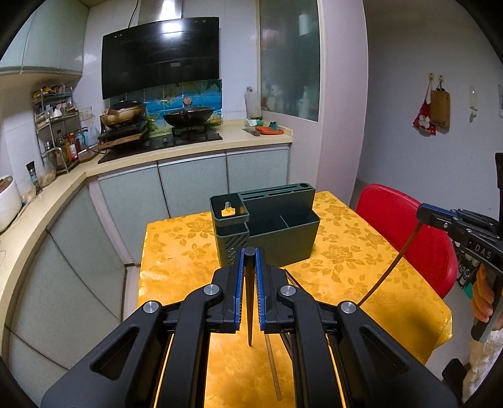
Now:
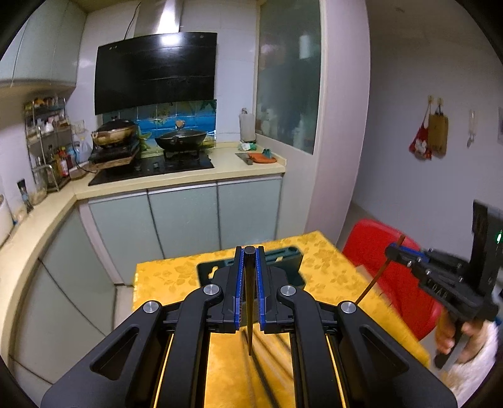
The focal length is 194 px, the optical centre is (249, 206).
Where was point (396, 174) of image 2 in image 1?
[402, 151]
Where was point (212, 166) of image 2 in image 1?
[220, 138]
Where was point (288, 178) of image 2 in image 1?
[295, 147]
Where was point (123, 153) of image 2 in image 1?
[132, 129]
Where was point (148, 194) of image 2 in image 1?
[158, 166]
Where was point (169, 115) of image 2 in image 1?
[175, 96]
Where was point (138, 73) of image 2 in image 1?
[144, 57]
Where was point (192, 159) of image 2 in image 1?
[200, 134]
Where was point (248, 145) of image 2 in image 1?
[255, 121]
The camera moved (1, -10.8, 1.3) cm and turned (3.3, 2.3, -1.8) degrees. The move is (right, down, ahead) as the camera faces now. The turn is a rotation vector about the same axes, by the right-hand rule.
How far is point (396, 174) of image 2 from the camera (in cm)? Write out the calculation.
Same point in image 1: (402, 151)
Lens distortion: too large to triangulate
Depth ≈ 160.1 cm
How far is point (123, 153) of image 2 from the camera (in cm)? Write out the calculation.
Same point in image 1: (132, 129)
Lens distortion: too large to triangulate
Depth ≈ 83.9 cm
